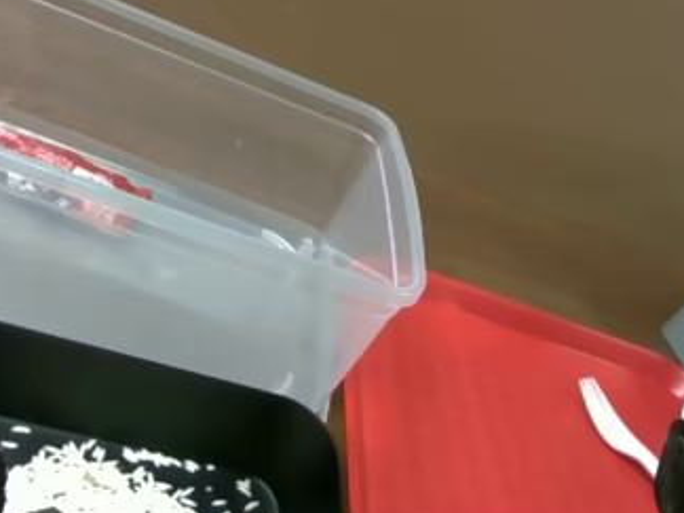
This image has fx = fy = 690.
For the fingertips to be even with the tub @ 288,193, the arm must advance 32.6 cm.
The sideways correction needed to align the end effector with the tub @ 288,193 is 2.7 cm to the left.
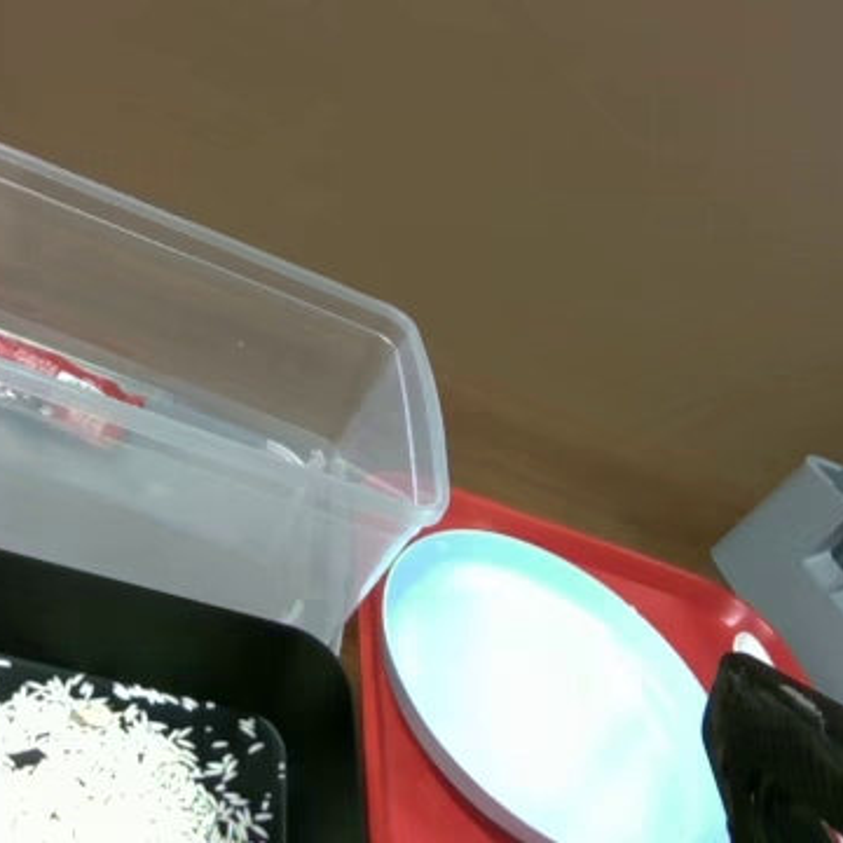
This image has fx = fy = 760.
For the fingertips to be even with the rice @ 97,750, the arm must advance 10.7 cm.
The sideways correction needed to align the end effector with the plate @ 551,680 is 10.4 cm to the right.
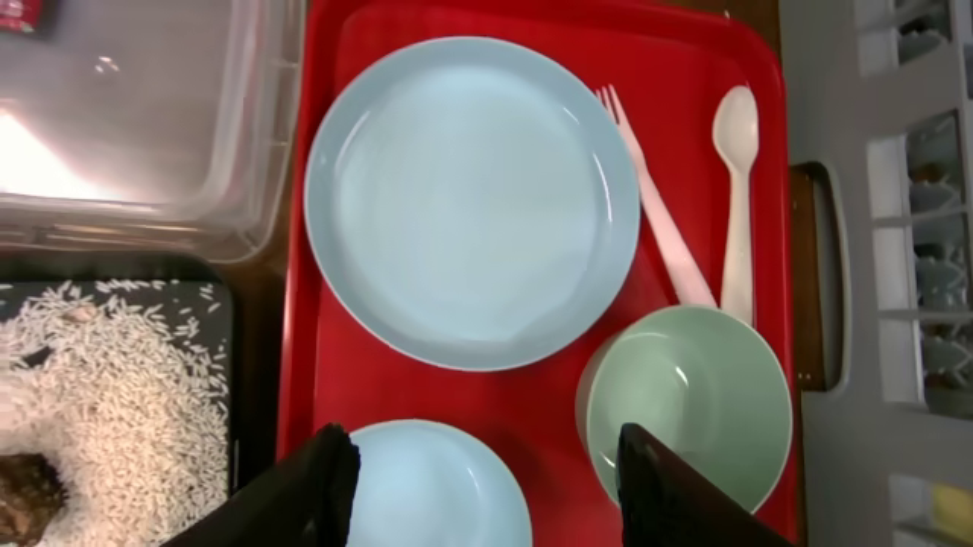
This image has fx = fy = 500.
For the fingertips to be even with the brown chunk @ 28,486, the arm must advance 8.5 cm.
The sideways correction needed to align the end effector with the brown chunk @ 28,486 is 20.7 cm to the left.
